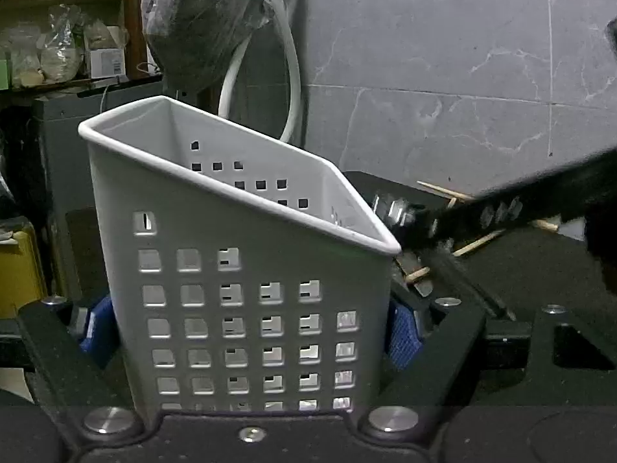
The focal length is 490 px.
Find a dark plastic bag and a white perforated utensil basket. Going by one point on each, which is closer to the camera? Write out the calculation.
Dark plastic bag: pixel (205, 15), depth ~ 76.1 cm
White perforated utensil basket: pixel (241, 255), depth ~ 10.7 cm
Depths: 10.7 < 76.1
Answer: white perforated utensil basket
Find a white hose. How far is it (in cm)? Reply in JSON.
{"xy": [293, 79], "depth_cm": 90.3}
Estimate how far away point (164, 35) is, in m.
0.78
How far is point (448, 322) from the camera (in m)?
0.09
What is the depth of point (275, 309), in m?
0.11
